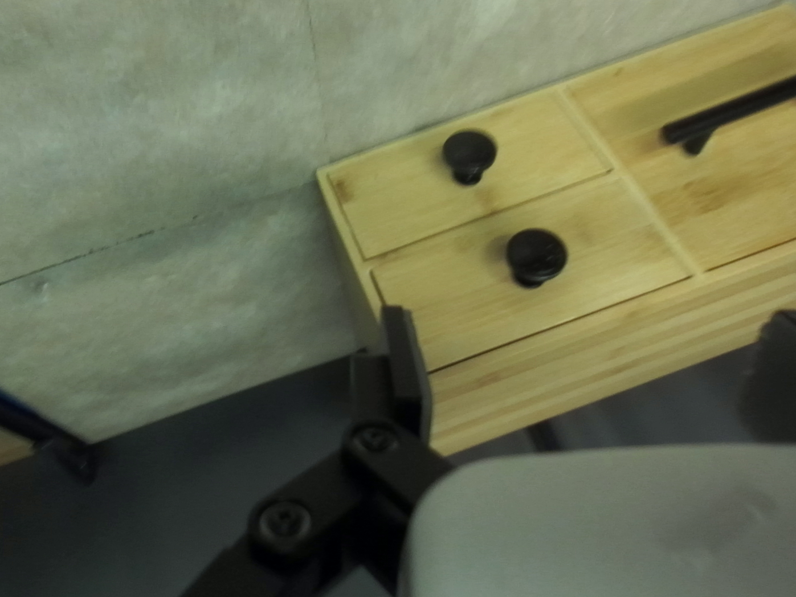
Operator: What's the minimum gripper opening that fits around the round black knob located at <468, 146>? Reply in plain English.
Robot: About 2.9cm.
